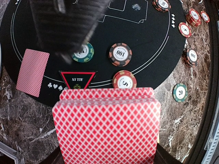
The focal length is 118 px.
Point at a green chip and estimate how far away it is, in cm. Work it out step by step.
Position in the image: (82, 52)
Edges: (76, 61), (92, 47)
Size in pixels = sqrt((92 - 76)**2 + (61 - 47)**2) = 21 px
True size ~ 3.7 cm
Depth = focal length * true size / size in pixels = 118 * 3.7 / 21 = 20.8 cm
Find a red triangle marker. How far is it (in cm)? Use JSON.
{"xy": [78, 81], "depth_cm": 19.4}
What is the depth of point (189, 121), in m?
0.212
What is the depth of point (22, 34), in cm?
20.3
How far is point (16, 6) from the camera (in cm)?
20.4
